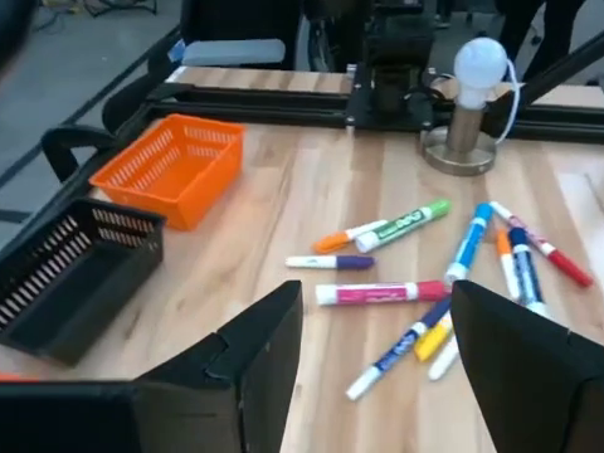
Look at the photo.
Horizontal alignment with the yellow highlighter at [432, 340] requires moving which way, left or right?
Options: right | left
right
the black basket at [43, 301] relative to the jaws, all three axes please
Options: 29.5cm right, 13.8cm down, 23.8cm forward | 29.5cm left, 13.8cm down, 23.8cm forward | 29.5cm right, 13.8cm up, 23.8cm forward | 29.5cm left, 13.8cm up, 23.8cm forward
29.5cm left, 13.8cm down, 23.8cm forward
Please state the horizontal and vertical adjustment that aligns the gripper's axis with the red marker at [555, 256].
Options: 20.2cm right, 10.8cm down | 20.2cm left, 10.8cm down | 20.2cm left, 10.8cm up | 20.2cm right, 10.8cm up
20.2cm right, 10.8cm down
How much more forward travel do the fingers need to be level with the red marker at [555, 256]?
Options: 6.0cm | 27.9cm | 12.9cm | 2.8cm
27.9cm
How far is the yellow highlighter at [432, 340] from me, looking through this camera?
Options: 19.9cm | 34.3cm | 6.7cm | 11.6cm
34.3cm
